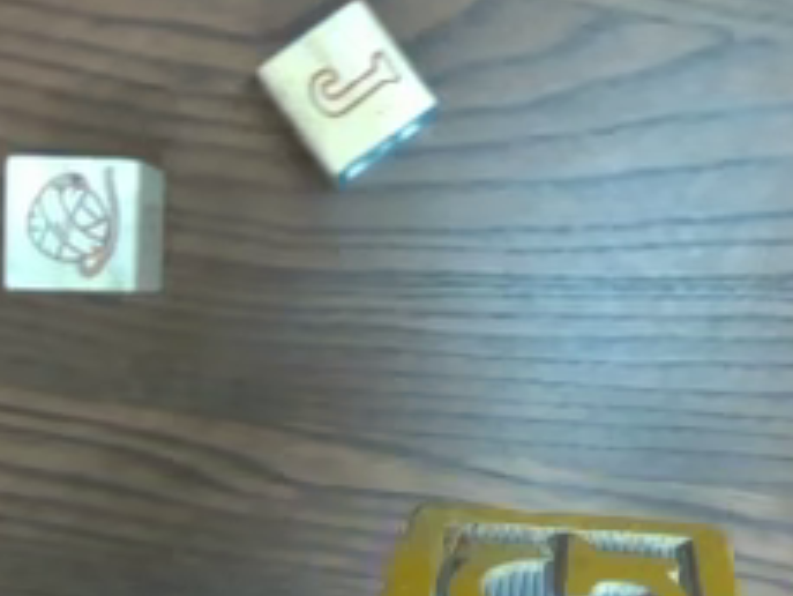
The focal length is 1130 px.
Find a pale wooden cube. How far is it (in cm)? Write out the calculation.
Pixel: (348, 88)
Edges: (308, 36), (389, 148)
Size in the image = √((389 - 308)² + (148 - 36)²) = 138 px
Real size ≈ 3.1 cm
Distance = focal length · real size / size in the image = 1130 · 3.1 / 138 = 25.4 cm
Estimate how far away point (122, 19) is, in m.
0.28
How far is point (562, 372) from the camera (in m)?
0.29
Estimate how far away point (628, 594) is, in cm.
9.5
